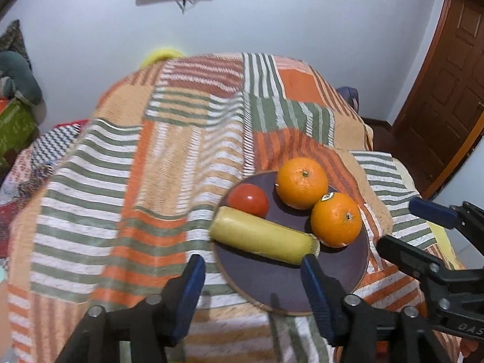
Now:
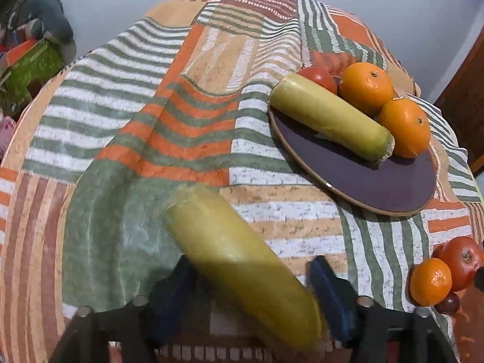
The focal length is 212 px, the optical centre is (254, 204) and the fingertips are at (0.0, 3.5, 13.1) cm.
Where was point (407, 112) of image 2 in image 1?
[335, 213]
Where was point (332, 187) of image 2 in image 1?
[262, 304]
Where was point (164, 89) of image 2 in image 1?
[126, 227]
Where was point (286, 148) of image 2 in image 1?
[226, 277]
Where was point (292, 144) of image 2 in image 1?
[231, 273]
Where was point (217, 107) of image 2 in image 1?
[171, 233]
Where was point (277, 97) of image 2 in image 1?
[213, 235]
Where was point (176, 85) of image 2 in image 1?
[134, 221]
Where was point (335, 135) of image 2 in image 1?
[266, 255]
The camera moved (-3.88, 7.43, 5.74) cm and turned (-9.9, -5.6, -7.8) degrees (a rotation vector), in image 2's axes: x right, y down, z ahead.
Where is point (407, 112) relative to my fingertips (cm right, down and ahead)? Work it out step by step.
In image 1: (335, 213)
Lens distortion: too large to triangulate
Estimated depth: about 14.7 cm
Right of the camera: about 14.6 cm
Down from the camera: about -8.8 cm
Offset = (right, down, depth) - fingertips = (14.6, -8.8, 14.7) - (0.0, 3.5, 13.1) = (14.6, -12.3, 1.6) cm
Would closing now pinch that exact spot? no
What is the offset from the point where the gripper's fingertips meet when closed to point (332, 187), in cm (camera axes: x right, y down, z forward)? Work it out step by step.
In image 1: (262, 304)
Lens distortion: too large to triangulate
Estimated depth: about 13.6 cm
Right of the camera: about 5.3 cm
Down from the camera: about -1.2 cm
Offset = (right, down, depth) - fingertips = (5.3, -1.2, 13.6) - (0.0, 3.5, 13.1) = (5.3, -4.7, 0.5) cm
Would closing now pinch that exact spot? no
